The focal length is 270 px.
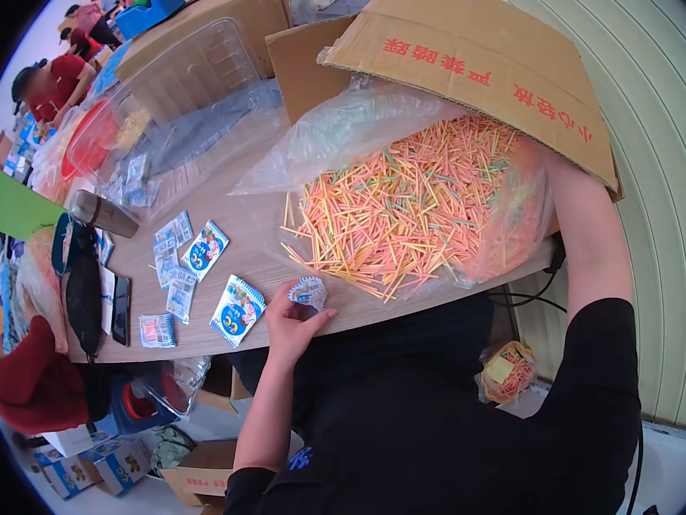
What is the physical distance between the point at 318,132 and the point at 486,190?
12.34 inches

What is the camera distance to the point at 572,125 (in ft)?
0.659

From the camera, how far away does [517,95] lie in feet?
0.692

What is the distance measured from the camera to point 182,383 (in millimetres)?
779

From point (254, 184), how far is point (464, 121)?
1.311 feet

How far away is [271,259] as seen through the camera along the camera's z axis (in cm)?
44.5

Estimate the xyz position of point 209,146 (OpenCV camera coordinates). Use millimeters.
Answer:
(-303, -244, 498)

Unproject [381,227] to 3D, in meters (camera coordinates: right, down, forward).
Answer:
(0.063, -0.050, 0.434)

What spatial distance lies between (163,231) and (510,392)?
4.234 ft

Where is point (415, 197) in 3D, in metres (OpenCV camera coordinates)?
(0.121, -0.101, 0.424)

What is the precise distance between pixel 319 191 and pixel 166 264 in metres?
0.357

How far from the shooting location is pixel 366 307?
1.422ft

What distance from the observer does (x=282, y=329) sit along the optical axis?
0.368 meters

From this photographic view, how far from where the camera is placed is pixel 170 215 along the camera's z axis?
0.479m

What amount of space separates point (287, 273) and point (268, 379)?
0.182m

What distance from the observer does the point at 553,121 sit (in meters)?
0.204

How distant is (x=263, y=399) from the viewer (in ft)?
1.204

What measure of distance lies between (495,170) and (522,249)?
0.520 feet
